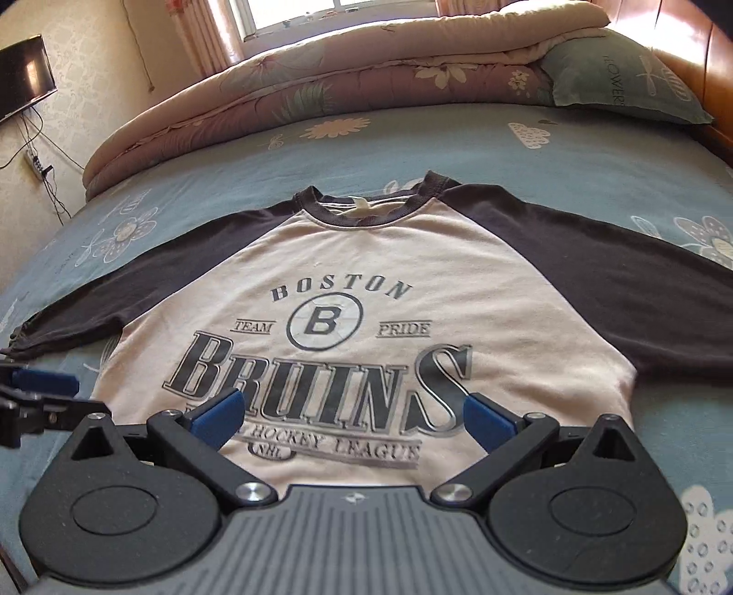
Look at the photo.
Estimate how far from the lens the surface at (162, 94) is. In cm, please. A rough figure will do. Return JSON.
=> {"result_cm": 184}
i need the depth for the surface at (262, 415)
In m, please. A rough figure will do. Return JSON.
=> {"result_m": 0.22}
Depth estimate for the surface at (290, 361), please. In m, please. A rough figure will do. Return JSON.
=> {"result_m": 0.24}
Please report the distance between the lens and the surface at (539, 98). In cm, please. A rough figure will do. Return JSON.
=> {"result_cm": 58}
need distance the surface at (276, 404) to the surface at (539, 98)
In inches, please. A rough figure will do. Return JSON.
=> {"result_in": 32}
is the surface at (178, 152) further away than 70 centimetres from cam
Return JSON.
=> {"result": true}
